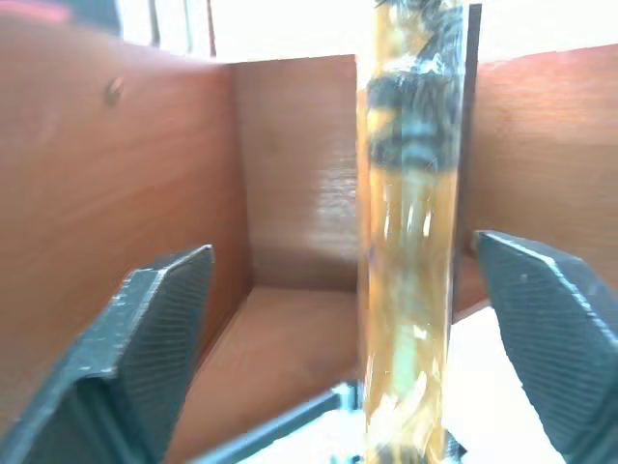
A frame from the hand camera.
The surface at (183, 385) is how far from the surface at (592, 302) in millimeters?
82 millimetres

Measure the straight-line distance from the surface at (565, 345) to the surface at (156, 345). (Unit: millimeters)
76 millimetres

Need depth of the surface at (565, 345) from the camera. (Unit: millimeters)
69 millimetres

